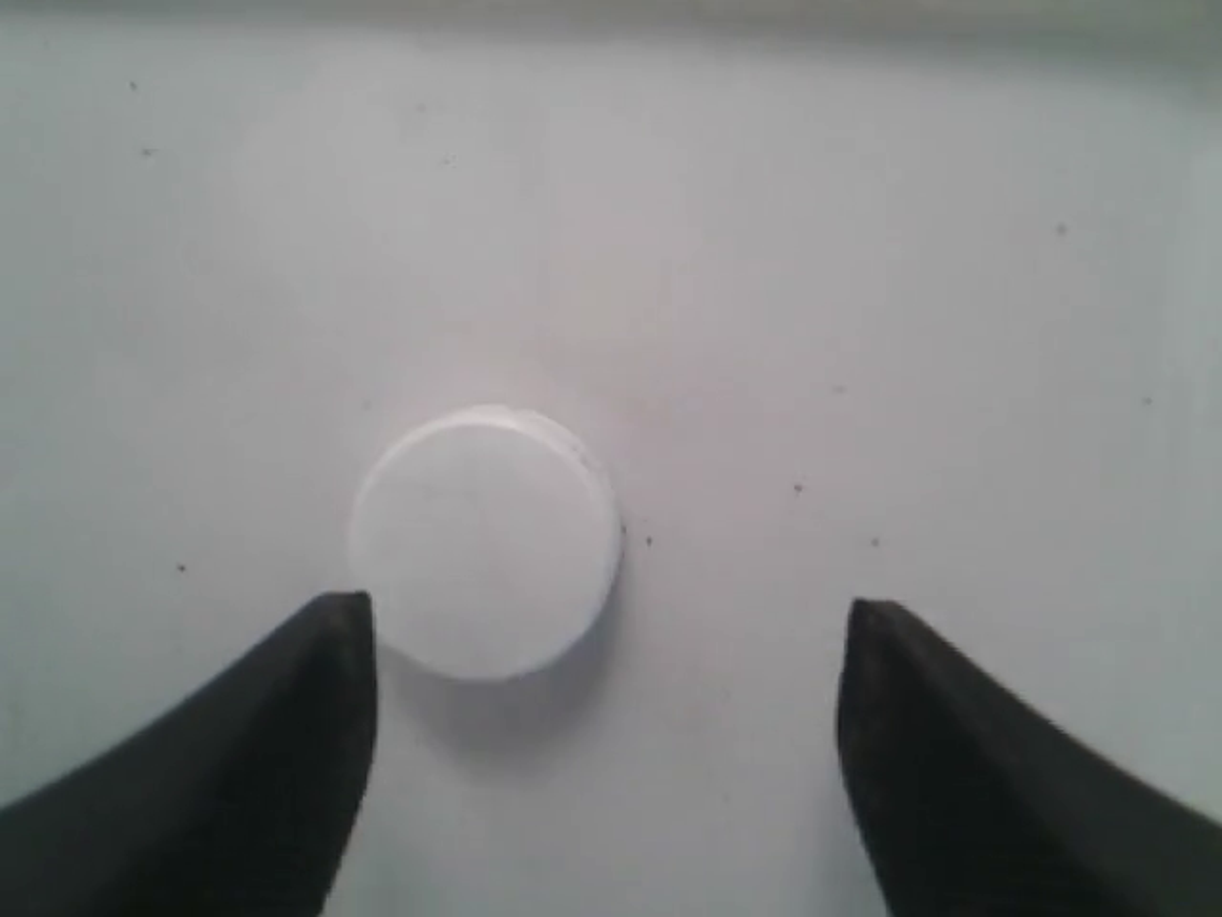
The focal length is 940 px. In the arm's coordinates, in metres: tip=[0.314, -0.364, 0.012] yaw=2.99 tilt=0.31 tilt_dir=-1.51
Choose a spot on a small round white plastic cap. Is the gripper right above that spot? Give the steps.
Small round white plastic cap: at (489, 539)
Spot straight below the gripper: (632, 592)
Gap right in the picture ≈ -0.023 m
Gap up in the picture ≈ 0.011 m
Picture right, in the arm's axes = (cos(yaw), sin(yaw)) = (cos(2.99), sin(2.99)) = (-0.989, 0.151)
Picture up, in the arm's axes = (-sin(yaw), cos(yaw)) = (-0.151, -0.989)
Move = gap right × picture right + gap up × picture up = -0.023 × (-0.989, 0.151) + 0.011 × (-0.151, -0.989) = (0.021, -0.014) m
New position = tip + move = (0.314, -0.364) + (0.021, -0.014) = (0.335, -0.378) m
Distance to move = √(0.021² + (-0.014)²) = 0.025 m
Lined up (within 0.02 m)? 0.025 ≥ 0.02, so no
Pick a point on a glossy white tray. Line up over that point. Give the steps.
Glossy white tray: at (919, 287)
Spot straight below the gripper: (632, 592)
Gap right in the picture ≈ 0.046 m
Gap up in the picture ≈ 0.051 m
Picture right, in the arm's axes = (cos(yaw), sin(yaw)) = (cos(2.99), sin(2.99)) = (-0.989, 0.151)
Picture up, in the arm's axes = (-sin(yaw), cos(yaw)) = (-0.151, -0.989)
Move = gap right × picture right + gap up × picture up = 0.046 × (-0.989, 0.151) + 0.051 × (-0.151, -0.989) = (-0.053, -0.043) m
New position = tip + move = (0.314, -0.364) + (-0.053, -0.043) = (0.261, -0.407) m
Distance to move = √((-0.053)² + (-0.043)²) = 0.068 m
Lined up already (within 0.02 m)? 0.068 ≥ 0.02, so no
